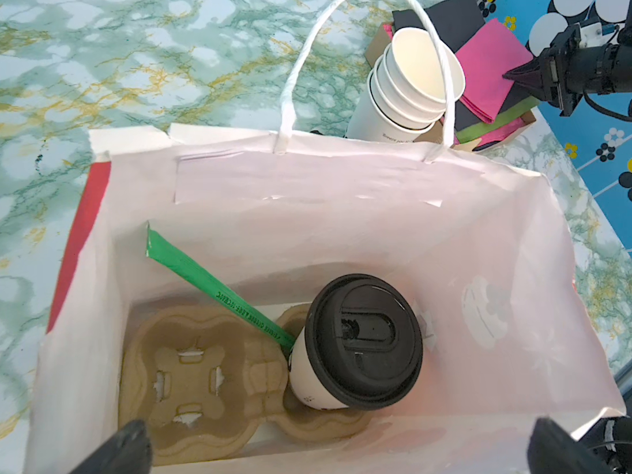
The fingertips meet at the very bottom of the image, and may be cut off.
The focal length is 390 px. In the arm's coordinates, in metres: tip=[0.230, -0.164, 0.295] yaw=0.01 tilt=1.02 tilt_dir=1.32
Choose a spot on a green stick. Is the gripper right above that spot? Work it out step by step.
Green stick: pixel (161, 252)
Going straight down, the gripper lands at: (207, 445)
Offset right in the picture ≈ -0.051 m
Offset up in the picture ≈ 0.076 m
Picture right, in the arm's axes = (cos(yaw), sin(yaw)) = (cos(0.01), sin(0.01)) = (1.000, 0.010)
Picture up, in the arm's axes = (-sin(yaw), cos(yaw)) = (-0.010, 1.000)
Move = offset right · picture right + offset up · picture up = -0.051 · (1.000, 0.010) + 0.076 · (-0.010, 1.000) = (-0.052, 0.075) m
Target = tip + move = (0.230, -0.164) + (-0.052, 0.075) = (0.178, -0.089) m
Distance to move = √((-0.052)² + 0.075²) = 0.091 m
Lined up (within 0.02 m)? 0.091 ≥ 0.02, so no
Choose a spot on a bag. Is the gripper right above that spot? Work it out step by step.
Bag: pixel (288, 209)
Going straight down, the gripper lands at: (207, 445)
Offset right in the picture ≈ 0.005 m
Offset up in the picture ≈ 0.100 m
Picture right, in the arm's axes = (cos(yaw), sin(yaw)) = (cos(0.01), sin(0.01)) = (1.000, 0.010)
Picture up, in the arm's axes = (-sin(yaw), cos(yaw)) = (-0.010, 1.000)
Move = offset right · picture right + offset up · picture up = 0.005 · (1.000, 0.010) + 0.100 · (-0.010, 1.000) = (0.004, 0.100) m
Target = tip + move = (0.230, -0.164) + (0.004, 0.100) = (0.234, -0.064) m
Distance to move = √(0.004² + 0.100²) = 0.100 m
Lined up (within 0.02 m)? 0.100 ≥ 0.02, so no
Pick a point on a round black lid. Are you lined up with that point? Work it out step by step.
Round black lid: pixel (361, 322)
Going straight down, the gripper lands at: (207, 445)
Offset right in the picture ≈ 0.079 m
Offset up in the picture ≈ 0.068 m
Picture right, in the arm's axes = (cos(yaw), sin(yaw)) = (cos(0.01), sin(0.01)) = (1.000, 0.010)
Picture up, in the arm's axes = (-sin(yaw), cos(yaw)) = (-0.010, 1.000)
Move = offset right · picture right + offset up · picture up = 0.079 · (1.000, 0.010) + 0.068 · (-0.010, 1.000) = (0.078, 0.069) m
Target = tip + move = (0.230, -0.164) + (0.078, 0.069) = (0.308, -0.095) m
Distance to move = √(0.078² + 0.069²) = 0.104 m
Lined up (within 0.02 m)? 0.104 ≥ 0.02, so no
